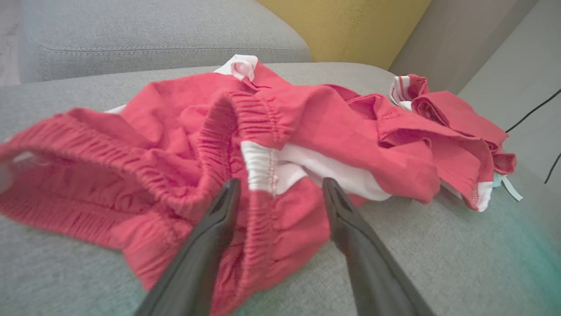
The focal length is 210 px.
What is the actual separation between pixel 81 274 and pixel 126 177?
0.045m

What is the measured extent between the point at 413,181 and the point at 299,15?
642mm

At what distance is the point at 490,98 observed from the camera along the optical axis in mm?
742

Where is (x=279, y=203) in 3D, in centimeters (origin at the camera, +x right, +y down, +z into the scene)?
(0.0, 1.7, 10.2)

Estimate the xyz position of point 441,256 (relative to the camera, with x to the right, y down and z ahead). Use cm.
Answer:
(11.3, 6.3, 14.6)

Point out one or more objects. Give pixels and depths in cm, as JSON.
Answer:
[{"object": "crumpled red shorts", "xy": [166, 132], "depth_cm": 12.4}, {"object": "grey cushion", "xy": [438, 263], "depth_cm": 14.2}, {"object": "yellow backrest", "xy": [346, 26], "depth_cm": 51.9}]

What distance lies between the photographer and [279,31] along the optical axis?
19.40 inches

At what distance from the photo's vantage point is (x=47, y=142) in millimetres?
75

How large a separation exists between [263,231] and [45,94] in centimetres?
21.0

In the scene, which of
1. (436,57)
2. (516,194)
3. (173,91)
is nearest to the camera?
(173,91)

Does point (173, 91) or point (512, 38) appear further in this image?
point (512, 38)

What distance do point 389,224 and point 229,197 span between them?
0.118 metres

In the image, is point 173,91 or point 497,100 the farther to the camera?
point 497,100

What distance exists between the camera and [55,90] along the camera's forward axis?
0.544 feet

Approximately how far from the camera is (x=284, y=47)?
478 mm

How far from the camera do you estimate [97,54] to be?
11.38 inches

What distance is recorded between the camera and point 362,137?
111mm

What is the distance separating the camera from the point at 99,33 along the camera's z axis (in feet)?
0.970
